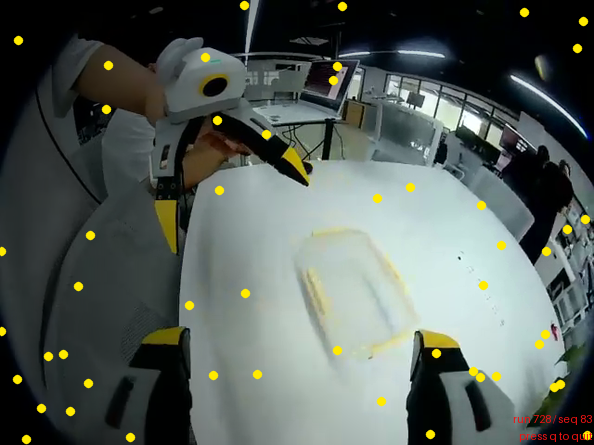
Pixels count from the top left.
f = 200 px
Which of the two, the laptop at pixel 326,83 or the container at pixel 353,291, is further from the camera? The laptop.
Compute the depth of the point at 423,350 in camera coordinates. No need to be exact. Around 0.07 metres.
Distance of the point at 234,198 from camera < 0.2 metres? No.
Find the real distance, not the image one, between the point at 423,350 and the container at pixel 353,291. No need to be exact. Around 0.23 metres.
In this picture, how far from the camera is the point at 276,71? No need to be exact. Around 3.77 metres.
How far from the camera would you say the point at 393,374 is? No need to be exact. Around 0.19 metres.
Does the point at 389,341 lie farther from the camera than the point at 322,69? No.
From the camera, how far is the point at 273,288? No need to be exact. Around 0.29 metres.
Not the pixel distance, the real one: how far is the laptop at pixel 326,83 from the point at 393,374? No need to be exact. Around 0.90 metres.
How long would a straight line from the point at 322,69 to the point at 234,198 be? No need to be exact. Around 0.70 metres.
